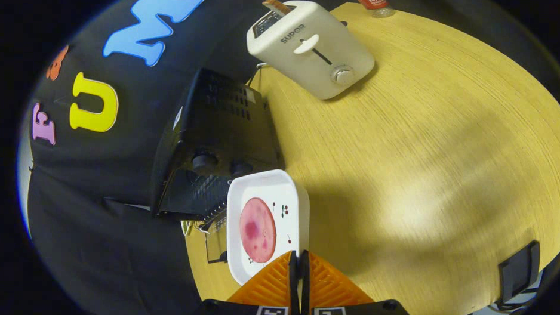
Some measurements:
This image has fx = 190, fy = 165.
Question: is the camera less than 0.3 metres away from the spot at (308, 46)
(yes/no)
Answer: yes

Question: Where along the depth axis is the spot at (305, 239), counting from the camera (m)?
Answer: 0.138 metres

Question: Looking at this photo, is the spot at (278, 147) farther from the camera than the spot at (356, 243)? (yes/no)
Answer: yes

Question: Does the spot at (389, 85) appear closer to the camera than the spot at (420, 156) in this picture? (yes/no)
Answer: no

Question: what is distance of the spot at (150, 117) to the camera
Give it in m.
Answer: 0.647 metres

